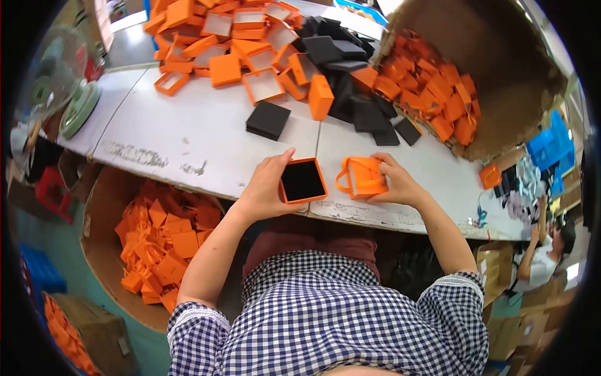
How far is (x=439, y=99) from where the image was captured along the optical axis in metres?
0.53

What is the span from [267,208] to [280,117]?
219 mm

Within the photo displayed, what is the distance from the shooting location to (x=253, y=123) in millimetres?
413

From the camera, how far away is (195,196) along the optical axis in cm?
78.9

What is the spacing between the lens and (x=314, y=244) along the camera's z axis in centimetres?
49.7

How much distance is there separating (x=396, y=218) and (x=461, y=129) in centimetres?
49.3

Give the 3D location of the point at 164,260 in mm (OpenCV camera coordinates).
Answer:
(-451, 256, 476)

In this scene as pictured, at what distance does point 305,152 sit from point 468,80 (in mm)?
804

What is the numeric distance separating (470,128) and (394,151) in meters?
0.39

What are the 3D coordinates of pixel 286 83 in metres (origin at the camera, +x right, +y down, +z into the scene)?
(-0.039, -0.261, 0.457)

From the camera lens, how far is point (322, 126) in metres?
0.49

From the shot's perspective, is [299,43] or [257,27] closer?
[257,27]

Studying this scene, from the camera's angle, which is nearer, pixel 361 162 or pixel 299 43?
pixel 361 162

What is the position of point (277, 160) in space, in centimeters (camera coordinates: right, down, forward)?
(-4.5, -4.3, 35.7)

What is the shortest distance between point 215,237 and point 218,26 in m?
0.61

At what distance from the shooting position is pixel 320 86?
1.386 feet

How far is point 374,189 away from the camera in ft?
1.34

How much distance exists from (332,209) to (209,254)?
0.872ft

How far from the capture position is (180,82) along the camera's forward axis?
439 millimetres

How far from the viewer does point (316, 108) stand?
44.8 cm
